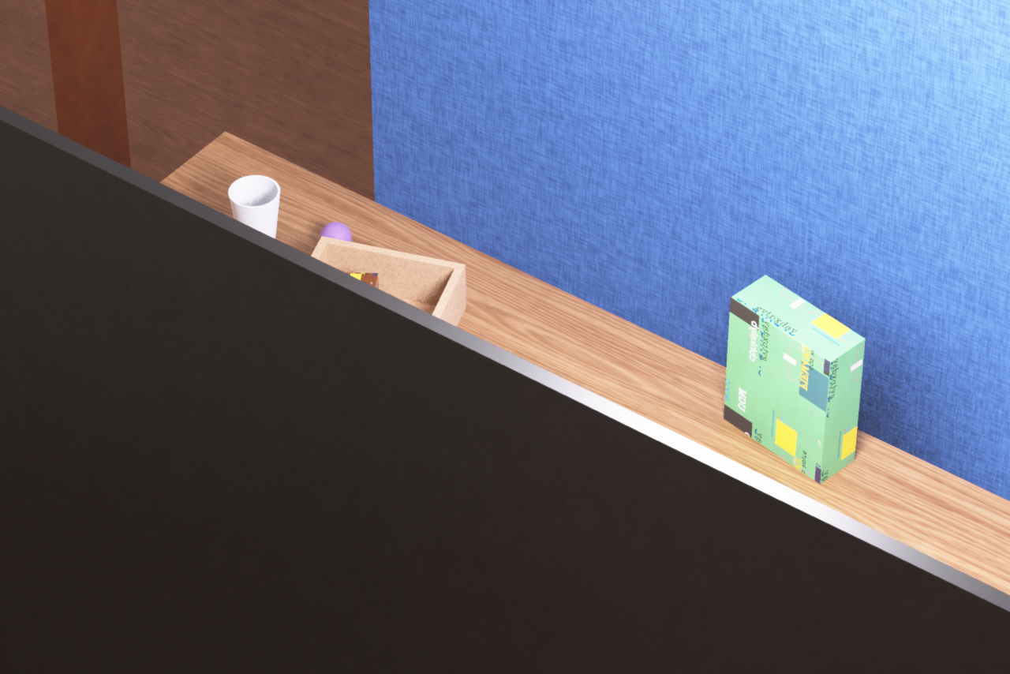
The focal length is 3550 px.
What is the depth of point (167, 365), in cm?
413.6
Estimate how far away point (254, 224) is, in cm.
475.7
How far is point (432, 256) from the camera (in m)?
4.79
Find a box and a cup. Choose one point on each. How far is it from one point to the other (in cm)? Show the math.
Box: pixel (793, 378), depth ≈ 439.4 cm
Cup: pixel (256, 203), depth ≈ 480.7 cm
Gap in the image plane ≈ 73.2 cm
Depth gap = 480.7 - 439.4 = 41.3 cm
Distance = sqrt(gap in the image plane^2 + depth gap^2) = sqrt(73.2^2 + 41.3^2) = 84.0 cm
